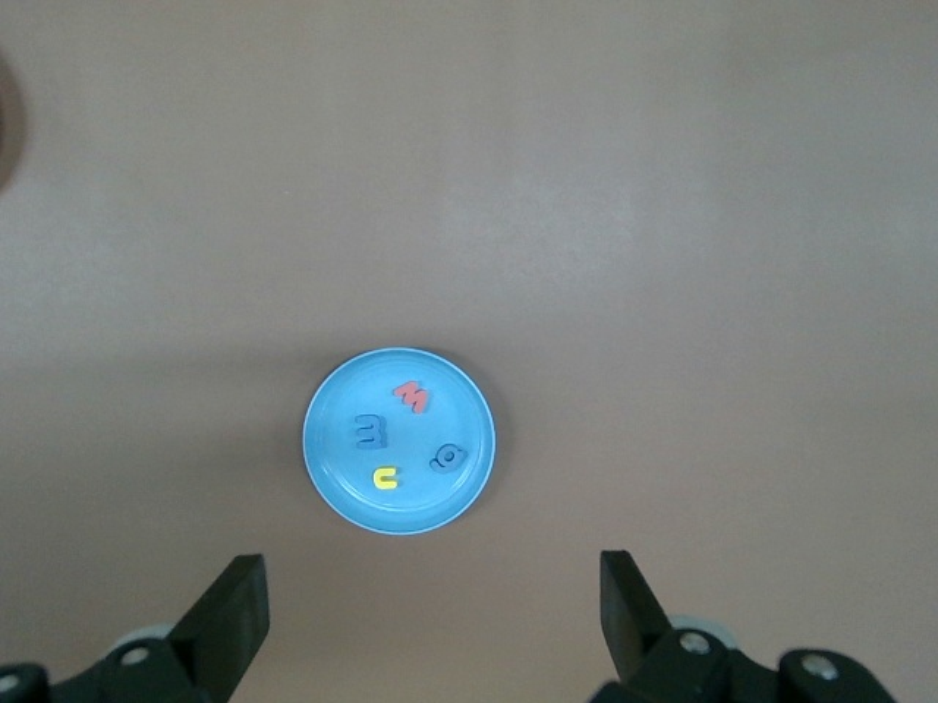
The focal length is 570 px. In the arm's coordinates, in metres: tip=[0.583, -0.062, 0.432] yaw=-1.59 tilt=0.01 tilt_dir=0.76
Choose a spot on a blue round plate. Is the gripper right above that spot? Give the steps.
Blue round plate: pixel (399, 428)
Spot straight below the gripper: (461, 365)
Error right in the picture ≈ -0.066 m
Error up in the picture ≈ -0.065 m
Picture right, in the arm's axes = (cos(yaw), sin(yaw)) = (cos(-1.59), sin(-1.59)) = (-0.019, -1.000)
Picture up, in the arm's axes = (-sin(yaw), cos(yaw)) = (1.000, -0.019)
Move = error right × picture right + error up × picture up = -0.066 × (-0.019, -1.000) + (-0.065) × (1.000, -0.019) = (-0.064, 0.067) m
Target = tip + move = (0.583, -0.062) + (-0.064, 0.067) = (0.519, 0.005) m
Distance to move = √((-0.064)² + 0.067²) = 0.093 m
Lined up (within 0.02 m)? 0.093 ≥ 0.02, so no
